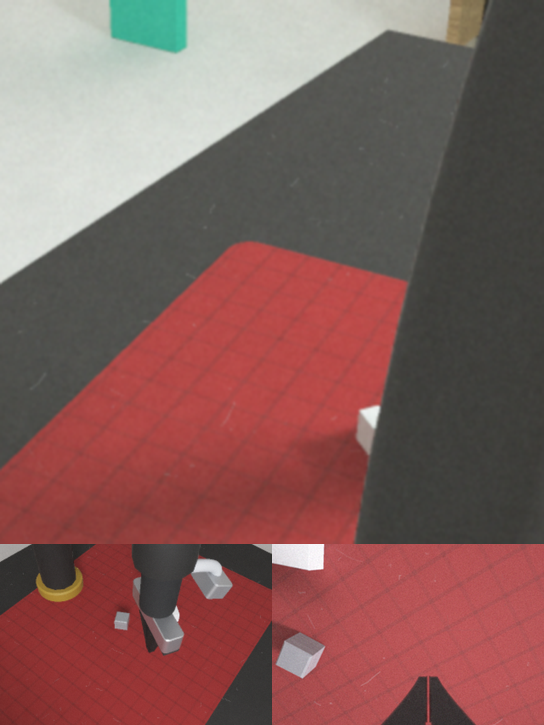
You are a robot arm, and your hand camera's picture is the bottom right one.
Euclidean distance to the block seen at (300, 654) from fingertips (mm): 105
